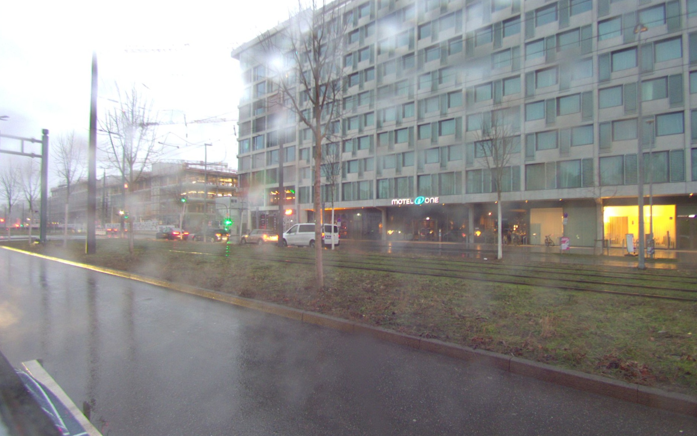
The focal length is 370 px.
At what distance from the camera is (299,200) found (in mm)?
55735

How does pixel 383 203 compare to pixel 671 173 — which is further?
pixel 383 203

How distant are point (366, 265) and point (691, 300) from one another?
8.10 meters

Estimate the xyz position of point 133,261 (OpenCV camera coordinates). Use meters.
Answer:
(-8.06, 1.59, 13.95)

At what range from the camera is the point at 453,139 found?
39697 millimetres

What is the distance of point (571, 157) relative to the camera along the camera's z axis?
32.5m

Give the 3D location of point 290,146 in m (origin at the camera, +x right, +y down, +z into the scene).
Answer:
(-9.33, -11.17, 59.99)

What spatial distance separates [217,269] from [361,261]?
17.2 ft

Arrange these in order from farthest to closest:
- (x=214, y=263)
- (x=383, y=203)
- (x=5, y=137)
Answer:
(x=383, y=203)
(x=5, y=137)
(x=214, y=263)

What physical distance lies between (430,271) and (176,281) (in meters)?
6.75

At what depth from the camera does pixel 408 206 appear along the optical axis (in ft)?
145

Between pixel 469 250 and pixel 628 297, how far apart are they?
85.3ft

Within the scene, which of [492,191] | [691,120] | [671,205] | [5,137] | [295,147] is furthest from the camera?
[295,147]

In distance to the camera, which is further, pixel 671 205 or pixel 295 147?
pixel 295 147

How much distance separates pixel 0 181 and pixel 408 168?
39793 millimetres

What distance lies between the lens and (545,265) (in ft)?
45.1

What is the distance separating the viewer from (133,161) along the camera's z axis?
14.3 metres

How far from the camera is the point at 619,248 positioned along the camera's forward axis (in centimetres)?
3176

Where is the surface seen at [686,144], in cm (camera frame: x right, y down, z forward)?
(2490, -529, 2765)

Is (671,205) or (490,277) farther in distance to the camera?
(671,205)

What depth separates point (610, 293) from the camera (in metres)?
7.13

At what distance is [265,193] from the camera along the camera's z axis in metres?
64.0

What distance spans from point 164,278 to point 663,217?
3645 centimetres
